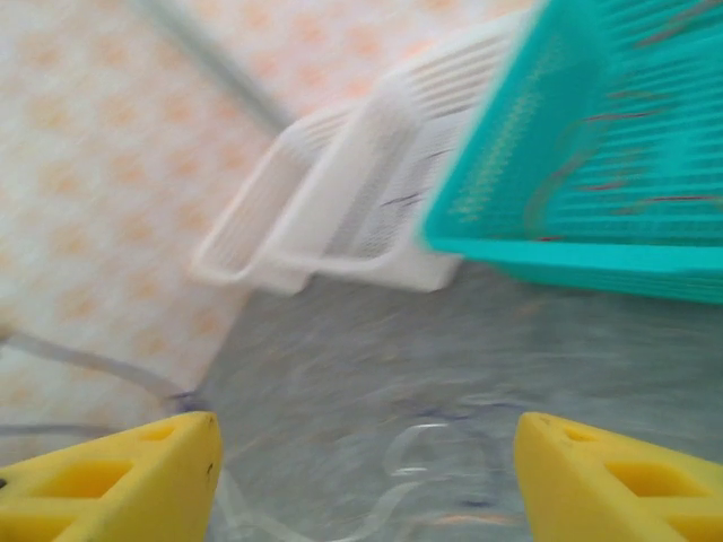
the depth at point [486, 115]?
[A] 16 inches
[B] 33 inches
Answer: A
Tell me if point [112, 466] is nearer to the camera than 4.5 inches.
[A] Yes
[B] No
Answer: A
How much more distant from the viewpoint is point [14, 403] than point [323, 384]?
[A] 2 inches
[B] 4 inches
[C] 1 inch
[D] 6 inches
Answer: B
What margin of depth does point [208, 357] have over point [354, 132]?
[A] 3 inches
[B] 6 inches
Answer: B
